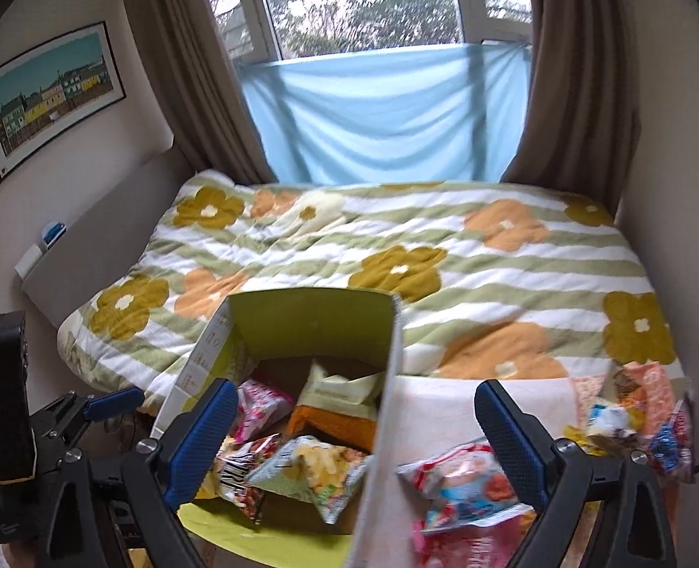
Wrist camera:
Input: I'd like to know which is nearer the camera: pixel (455, 437) or pixel (347, 138). Format: JSON
Output: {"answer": "pixel (455, 437)"}
Input: How far back is pixel (316, 409) relative to pixel (140, 476), as seen by the camera in inches? Format: JSON
Output: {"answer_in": 10.8}
Input: Now determine: pixel (396, 74) or pixel (421, 144), which is farther from the camera? Format: JSON
Output: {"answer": "pixel (421, 144)"}
